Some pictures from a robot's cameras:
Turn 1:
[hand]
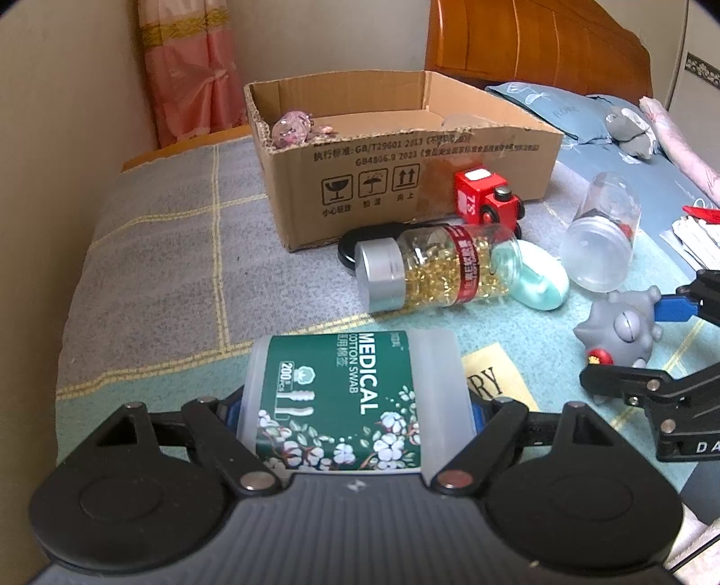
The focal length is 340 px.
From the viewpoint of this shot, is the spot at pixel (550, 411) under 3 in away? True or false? False
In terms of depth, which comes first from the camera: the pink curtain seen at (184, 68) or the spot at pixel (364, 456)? spot at pixel (364, 456)
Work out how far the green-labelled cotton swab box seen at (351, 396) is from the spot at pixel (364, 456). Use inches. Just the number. 0.8
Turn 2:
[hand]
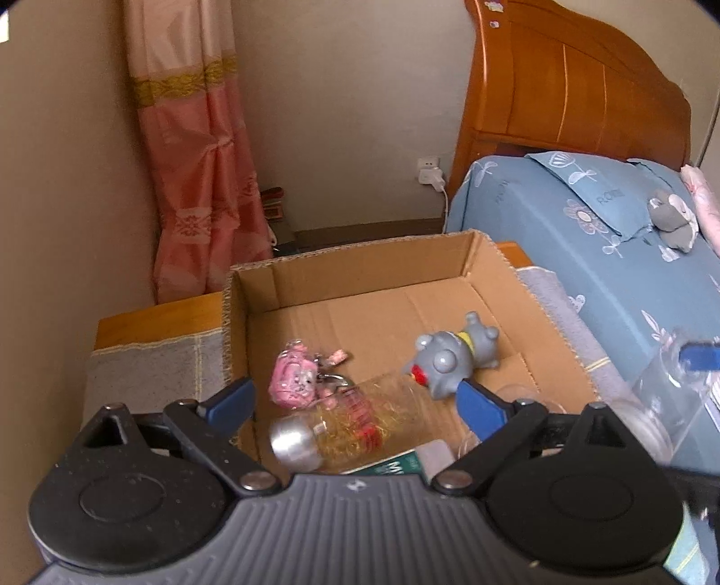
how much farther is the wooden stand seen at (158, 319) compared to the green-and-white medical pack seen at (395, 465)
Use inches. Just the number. 5.0
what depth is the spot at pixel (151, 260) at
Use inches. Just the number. 25.5
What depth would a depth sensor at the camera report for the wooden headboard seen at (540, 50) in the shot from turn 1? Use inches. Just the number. 36.4
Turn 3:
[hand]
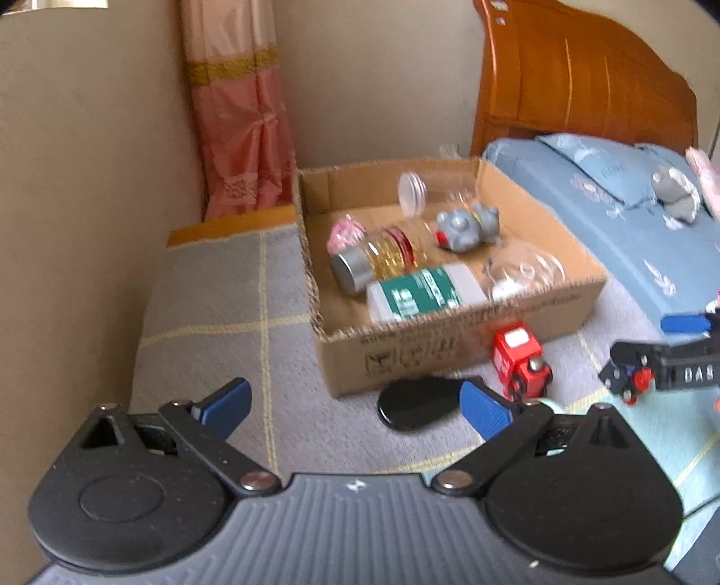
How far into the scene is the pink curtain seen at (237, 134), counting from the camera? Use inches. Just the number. 28.4
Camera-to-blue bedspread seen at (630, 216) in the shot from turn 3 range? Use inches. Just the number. 27.1
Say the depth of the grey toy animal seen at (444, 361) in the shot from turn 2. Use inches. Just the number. 9.3
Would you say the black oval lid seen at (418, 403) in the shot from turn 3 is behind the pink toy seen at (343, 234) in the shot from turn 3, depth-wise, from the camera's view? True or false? False
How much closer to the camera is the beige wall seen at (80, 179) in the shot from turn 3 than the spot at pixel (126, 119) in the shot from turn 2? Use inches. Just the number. 9.0
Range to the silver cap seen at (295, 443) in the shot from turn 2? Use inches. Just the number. 7.4
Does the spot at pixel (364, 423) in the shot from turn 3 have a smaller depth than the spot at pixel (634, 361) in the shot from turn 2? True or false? True
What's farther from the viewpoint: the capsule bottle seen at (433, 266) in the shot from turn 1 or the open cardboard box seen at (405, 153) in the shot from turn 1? open cardboard box
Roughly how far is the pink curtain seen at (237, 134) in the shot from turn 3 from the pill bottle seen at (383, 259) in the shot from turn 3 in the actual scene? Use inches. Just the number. 26.3
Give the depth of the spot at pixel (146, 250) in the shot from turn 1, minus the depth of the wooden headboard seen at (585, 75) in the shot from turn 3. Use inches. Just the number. -24.6
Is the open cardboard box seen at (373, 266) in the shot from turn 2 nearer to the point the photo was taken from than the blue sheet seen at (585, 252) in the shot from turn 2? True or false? True
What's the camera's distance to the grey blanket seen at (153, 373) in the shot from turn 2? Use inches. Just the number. 10.6
